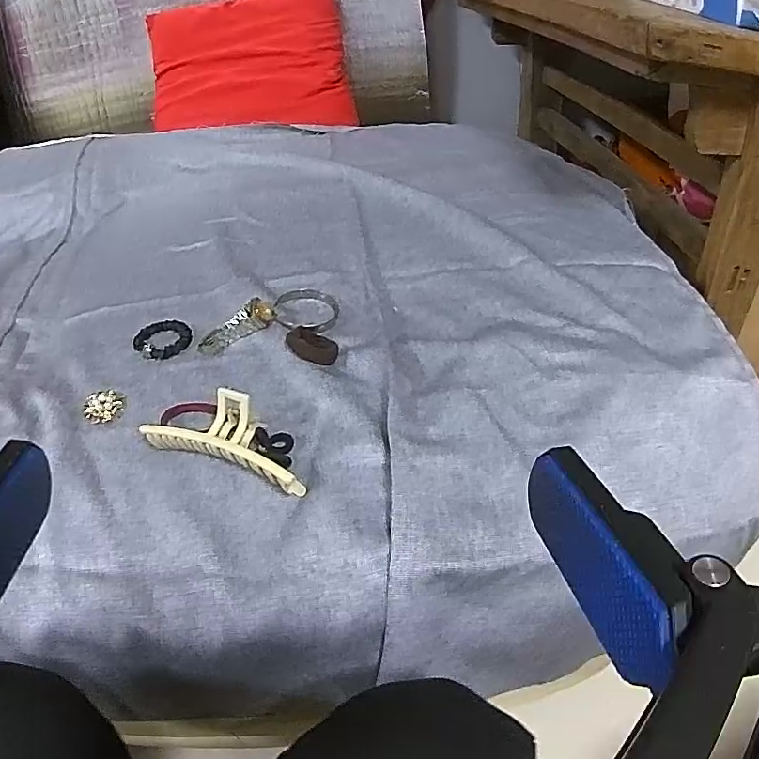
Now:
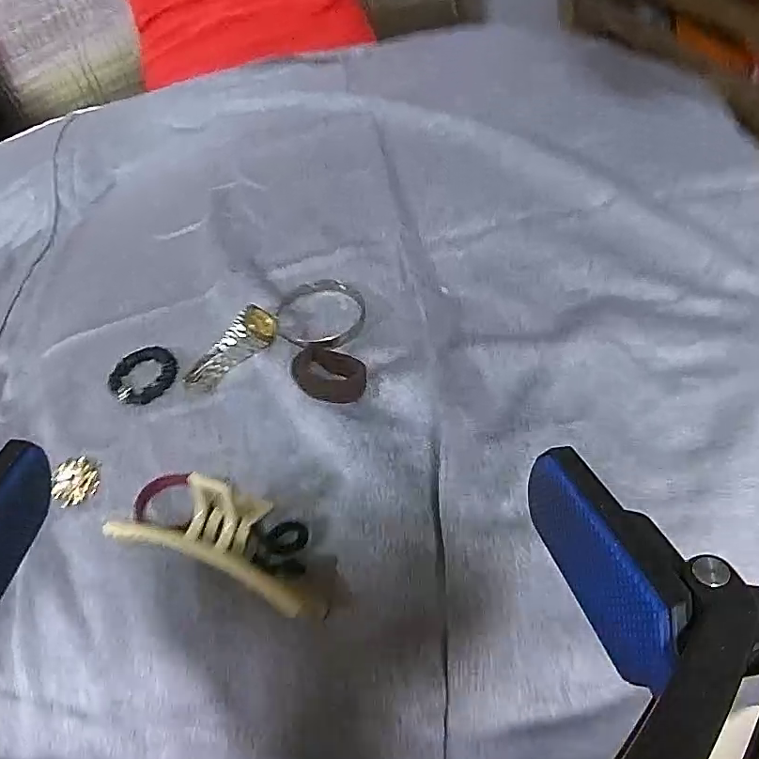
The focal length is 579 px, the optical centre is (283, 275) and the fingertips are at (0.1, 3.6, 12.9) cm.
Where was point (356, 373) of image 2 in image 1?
[331, 348]
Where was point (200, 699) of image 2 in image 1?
[203, 558]
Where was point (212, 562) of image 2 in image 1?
[225, 454]
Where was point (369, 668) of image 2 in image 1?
[334, 530]
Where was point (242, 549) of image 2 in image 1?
[248, 446]
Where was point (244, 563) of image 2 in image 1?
[250, 454]
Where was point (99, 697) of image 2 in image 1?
[117, 560]
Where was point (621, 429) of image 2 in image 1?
[512, 397]
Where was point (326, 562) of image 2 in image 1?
[306, 460]
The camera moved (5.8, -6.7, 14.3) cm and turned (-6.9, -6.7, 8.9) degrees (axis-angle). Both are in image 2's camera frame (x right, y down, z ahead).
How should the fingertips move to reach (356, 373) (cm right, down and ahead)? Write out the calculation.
Match in image 1: (331, 348)
Lens distortion: small
Corrected for the turn = (331, 348) rotated by (6.9, 6.7, -8.9) degrees = (405, 265)
Shift in y = 265 - 373 = -108 px
Pixels from centre = 265 - 275 = -10 px
Depth = (focal length × move down - pixels from centre × move ahead) / shift = (579 × (-6.7) - (-10) × 14.3) / (-108) = (-3879.3 - (-143)) / (-108) = -3736.3 / (-108) = 34.6 cm
Right of the camera = (x - centre x) × depth / focal length = (356 - 283) × 34.6 / 579 = 4.4 cm
Down from the camera = (y - centre y) × depth / focal length = (373 - 275) × 34.6 / 579 = 5.9 cm
Offset = (right, down, depth) - fingertips = (4.4, 5.9, 34.6) - (0.1, 3.6, 12.9) = (4.3, 2.3, 21.7) cm
If I closed now, would that point be between the fingertips? no
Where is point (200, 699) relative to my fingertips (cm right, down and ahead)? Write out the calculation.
Match in image 1: (203, 558)
Lens distortion: too large to triangulate
Depth by eye ≈ 23.3 cm
Right of the camera ≈ -4.2 cm
Down from the camera ≈ 21.4 cm
Offset = (right, down, depth) - fingertips = (-4.2, 21.4, 23.3) - (0.1, 3.6, 12.9) = (-4.3, 17.8, 10.4) cm
If I closed now, would that point be between the fingertips? no
